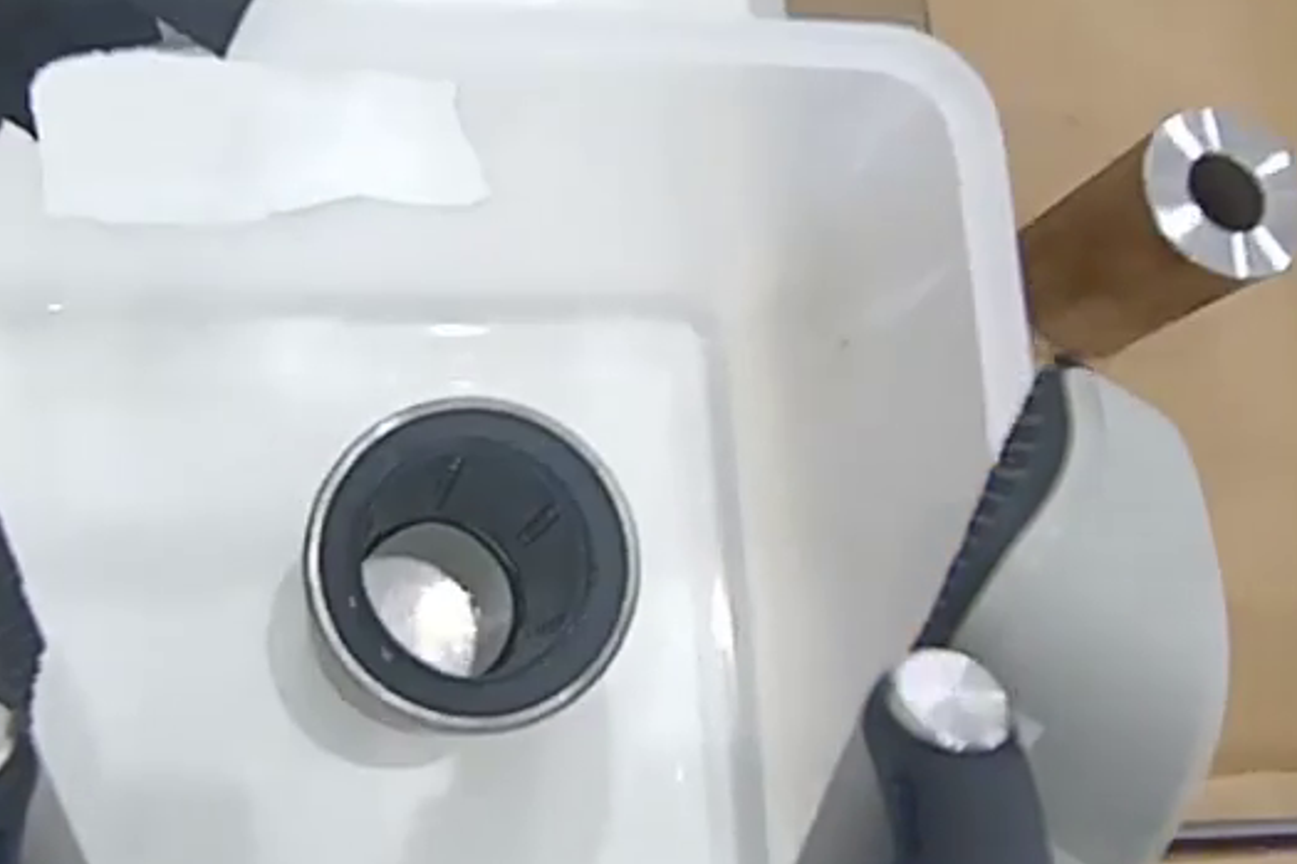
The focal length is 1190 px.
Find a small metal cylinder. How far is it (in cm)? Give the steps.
Location: (1184, 221)
Edge pixels: (1121, 157), (1194, 308)
Size in pixels = √((1194 − 1121)² + (308 − 157)²) = 168 px
Actual size ≈ 3.5 cm
Distance from the camera = focal length × actual size / size in pixels = 1190 × 3.5 / 168 = 24.8 cm
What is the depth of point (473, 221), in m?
0.23
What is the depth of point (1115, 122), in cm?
29.7
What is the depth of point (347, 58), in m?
0.18
